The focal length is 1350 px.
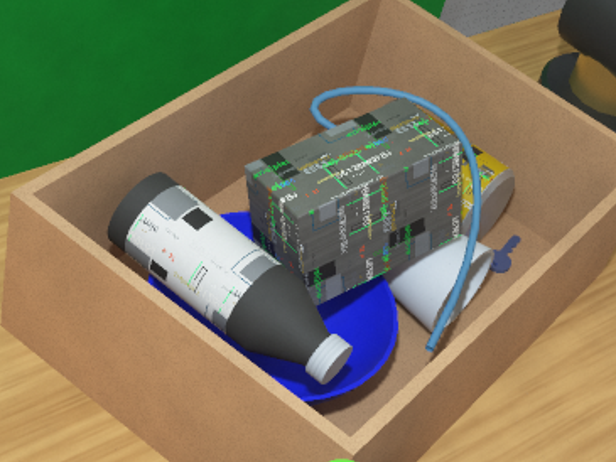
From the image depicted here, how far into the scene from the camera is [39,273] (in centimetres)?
83.0

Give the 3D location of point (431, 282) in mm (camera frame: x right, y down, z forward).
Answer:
(84, 35, 918)

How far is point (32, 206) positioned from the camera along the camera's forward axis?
803 millimetres

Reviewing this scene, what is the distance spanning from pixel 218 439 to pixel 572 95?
1.689ft

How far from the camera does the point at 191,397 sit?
79.1 centimetres

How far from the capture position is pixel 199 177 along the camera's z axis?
0.978m

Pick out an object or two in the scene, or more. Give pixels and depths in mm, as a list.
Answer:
- bottle (225,275): 826 mm

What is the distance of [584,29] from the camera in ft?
3.626

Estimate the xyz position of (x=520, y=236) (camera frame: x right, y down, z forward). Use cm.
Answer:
(16.8, 0.5, 105.5)

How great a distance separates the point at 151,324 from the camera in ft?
2.563

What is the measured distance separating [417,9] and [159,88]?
0.611 meters

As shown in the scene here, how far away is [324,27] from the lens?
3.279ft

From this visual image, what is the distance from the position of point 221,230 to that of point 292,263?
0.050 m

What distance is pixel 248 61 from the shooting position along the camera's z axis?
946 mm
